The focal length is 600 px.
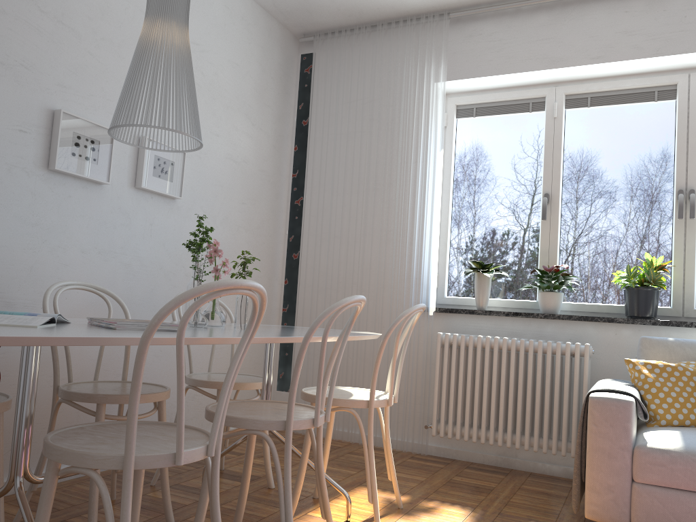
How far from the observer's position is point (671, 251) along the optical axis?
3576 mm

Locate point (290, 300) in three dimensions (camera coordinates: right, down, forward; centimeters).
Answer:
(-42, 21, 442)

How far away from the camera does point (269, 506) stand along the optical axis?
263 centimetres

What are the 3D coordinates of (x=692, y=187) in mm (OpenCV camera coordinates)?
(2015, -488, 3521)

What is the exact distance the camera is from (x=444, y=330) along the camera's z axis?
152 inches

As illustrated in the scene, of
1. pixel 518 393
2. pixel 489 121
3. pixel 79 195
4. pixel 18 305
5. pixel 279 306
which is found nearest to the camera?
pixel 18 305

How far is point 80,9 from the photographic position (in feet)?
9.25

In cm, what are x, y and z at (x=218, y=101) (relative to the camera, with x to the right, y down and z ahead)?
(-80, -105, 374)

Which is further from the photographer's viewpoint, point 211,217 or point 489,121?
point 489,121

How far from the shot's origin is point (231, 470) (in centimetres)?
315

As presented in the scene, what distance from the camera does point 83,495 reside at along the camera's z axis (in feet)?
8.57

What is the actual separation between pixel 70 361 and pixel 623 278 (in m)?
2.91

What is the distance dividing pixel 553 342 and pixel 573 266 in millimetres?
623

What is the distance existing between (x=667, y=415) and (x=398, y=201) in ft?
6.73

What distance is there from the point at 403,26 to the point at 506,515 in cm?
312

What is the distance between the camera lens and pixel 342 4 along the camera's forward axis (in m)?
4.01

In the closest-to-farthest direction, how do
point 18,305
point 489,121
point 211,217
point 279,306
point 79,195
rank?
point 18,305, point 79,195, point 211,217, point 489,121, point 279,306

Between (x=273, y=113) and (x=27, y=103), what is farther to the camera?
(x=273, y=113)

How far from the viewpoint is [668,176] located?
3.62m

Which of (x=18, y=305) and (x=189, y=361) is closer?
(x=18, y=305)

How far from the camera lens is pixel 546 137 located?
12.9 ft

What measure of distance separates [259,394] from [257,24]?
2563mm

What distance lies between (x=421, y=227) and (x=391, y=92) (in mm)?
968
